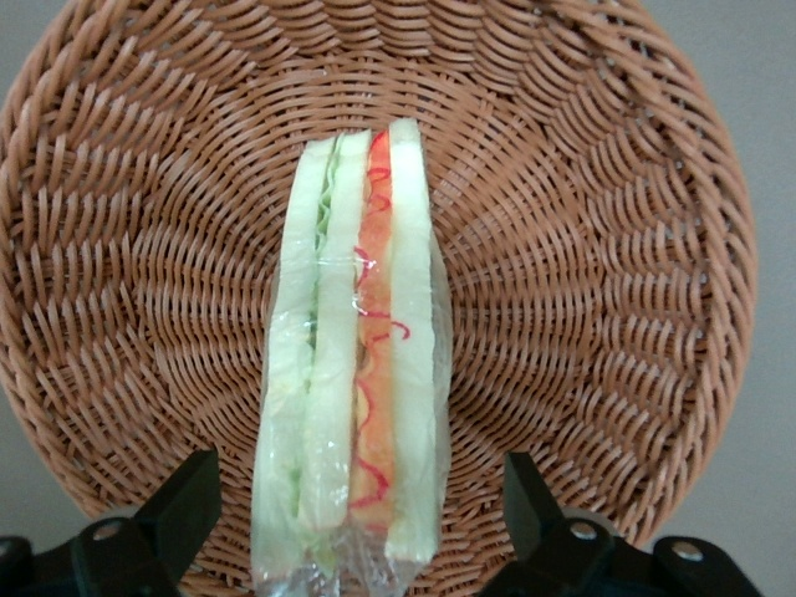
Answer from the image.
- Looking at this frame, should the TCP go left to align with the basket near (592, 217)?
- no
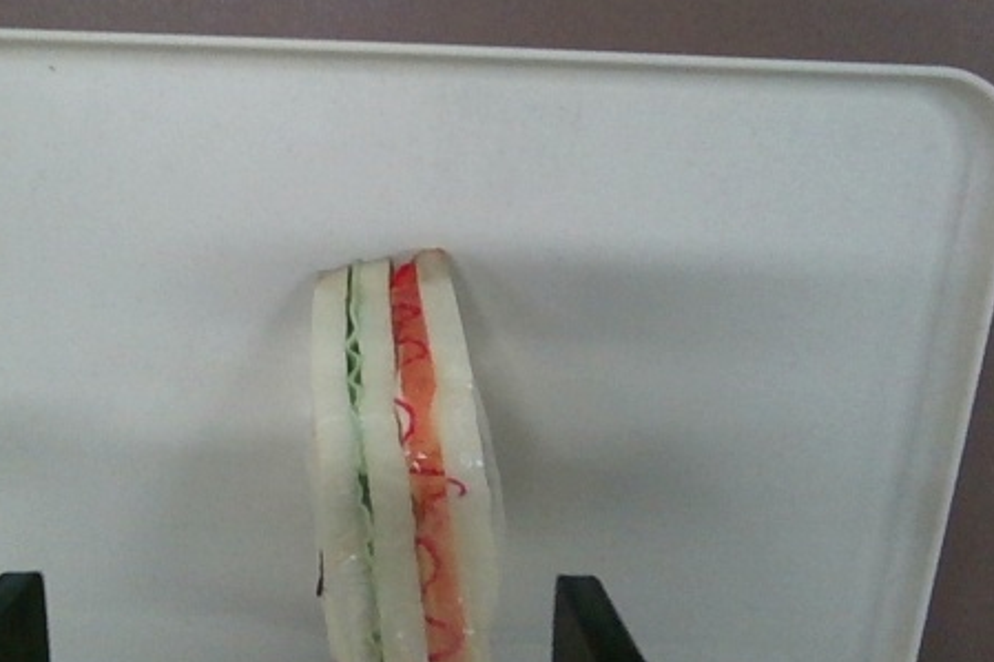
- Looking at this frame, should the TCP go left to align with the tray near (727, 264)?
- no
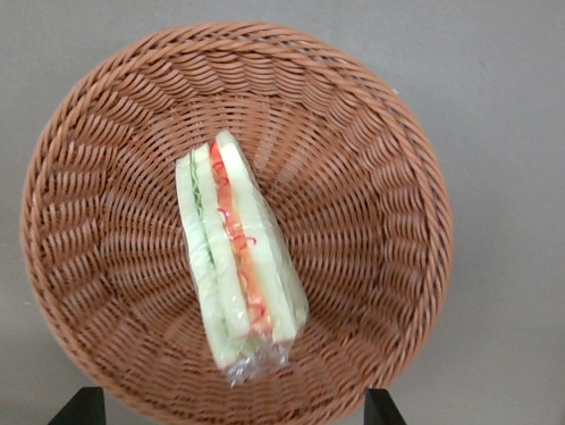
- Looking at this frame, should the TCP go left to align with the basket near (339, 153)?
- no
